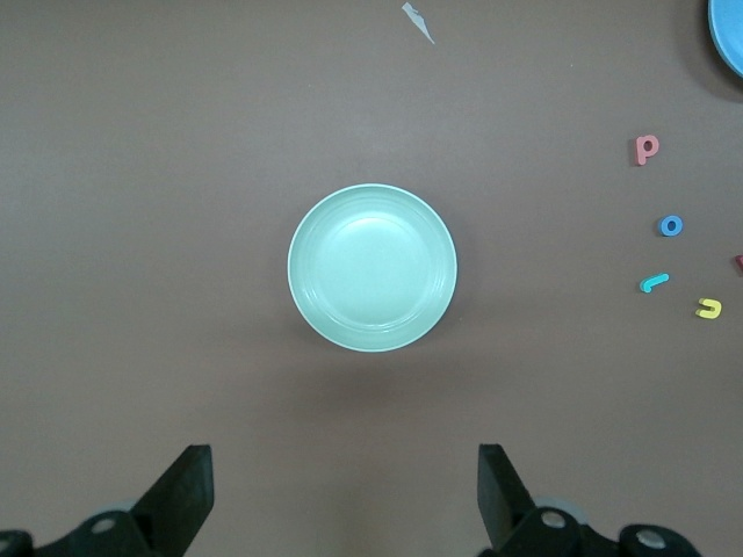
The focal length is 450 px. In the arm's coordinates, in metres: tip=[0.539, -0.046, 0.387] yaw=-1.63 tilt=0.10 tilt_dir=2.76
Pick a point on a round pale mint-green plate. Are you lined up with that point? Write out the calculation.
Round pale mint-green plate: pixel (373, 255)
Going straight down, the gripper lands at: (376, 278)
Gap right in the image ≈ -0.003 m
Gap up in the image ≈ 0.027 m
Image right, in the arm's axes = (cos(yaw), sin(yaw)) = (cos(-1.63), sin(-1.63)) = (-0.059, -0.998)
Image up, in the arm's axes = (-sin(yaw), cos(yaw)) = (0.998, -0.059)
Move = gap right × image right + gap up × image up = -0.003 × (-0.059, -0.998) + 0.027 × (0.998, -0.059) = (0.027, 0.001) m
New position = tip + move = (0.539, -0.046) + (0.027, 0.001) = (0.566, -0.045) m
Length of the move = √(0.027² + 0.001²) = 0.027 m
Lined up (within 0.02 m)? 0.027 ≥ 0.02, so no
